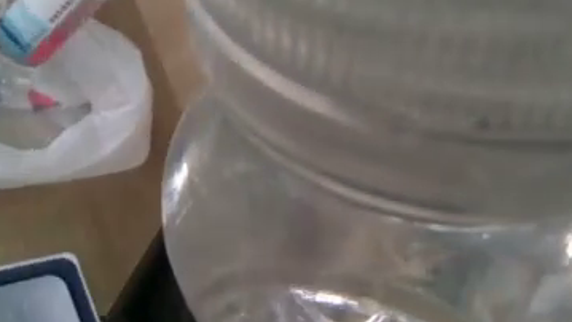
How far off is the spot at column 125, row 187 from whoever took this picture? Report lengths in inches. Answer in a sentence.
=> The spot at column 125, row 187 appears at a camera distance of 21.4 inches.
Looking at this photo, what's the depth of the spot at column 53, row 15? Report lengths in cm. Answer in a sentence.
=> The depth of the spot at column 53, row 15 is 45.4 centimeters.
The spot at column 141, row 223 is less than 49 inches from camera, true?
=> yes
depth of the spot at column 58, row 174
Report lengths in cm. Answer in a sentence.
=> From the viewpoint of this photo, the spot at column 58, row 174 is 45.5 centimeters away.
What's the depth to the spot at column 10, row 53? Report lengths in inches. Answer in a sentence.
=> From the lens, the spot at column 10, row 53 is about 18.8 inches away.
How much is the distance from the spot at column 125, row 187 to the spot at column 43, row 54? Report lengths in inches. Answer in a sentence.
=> The spot at column 125, row 187 and the spot at column 43, row 54 are 5.7 inches apart.
